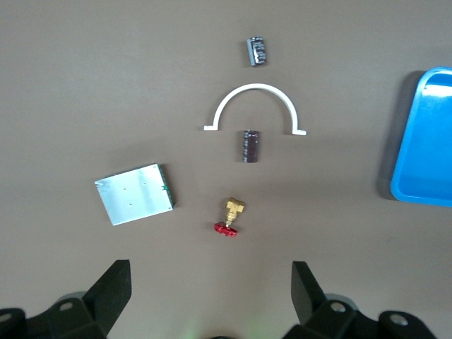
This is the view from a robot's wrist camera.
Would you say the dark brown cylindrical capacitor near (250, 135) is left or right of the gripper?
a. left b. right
b.

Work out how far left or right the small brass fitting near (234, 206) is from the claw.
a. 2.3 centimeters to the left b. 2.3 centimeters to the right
b.

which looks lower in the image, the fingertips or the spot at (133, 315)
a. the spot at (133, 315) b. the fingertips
a.

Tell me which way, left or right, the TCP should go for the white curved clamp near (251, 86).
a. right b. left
a.

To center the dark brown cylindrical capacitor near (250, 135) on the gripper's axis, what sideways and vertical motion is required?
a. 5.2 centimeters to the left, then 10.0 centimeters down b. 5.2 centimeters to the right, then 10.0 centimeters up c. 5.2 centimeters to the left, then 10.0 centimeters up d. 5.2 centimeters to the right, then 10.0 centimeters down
b.

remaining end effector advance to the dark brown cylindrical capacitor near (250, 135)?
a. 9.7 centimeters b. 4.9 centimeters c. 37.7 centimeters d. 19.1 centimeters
c.

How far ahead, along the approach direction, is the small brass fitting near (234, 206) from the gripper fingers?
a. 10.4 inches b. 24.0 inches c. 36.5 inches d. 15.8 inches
d.

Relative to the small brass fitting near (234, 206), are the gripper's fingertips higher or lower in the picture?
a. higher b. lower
b.

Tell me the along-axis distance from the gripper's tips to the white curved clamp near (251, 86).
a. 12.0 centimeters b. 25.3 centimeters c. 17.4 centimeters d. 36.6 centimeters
d.

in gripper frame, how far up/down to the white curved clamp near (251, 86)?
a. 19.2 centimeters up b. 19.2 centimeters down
a.

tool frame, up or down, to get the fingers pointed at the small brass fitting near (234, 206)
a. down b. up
a.

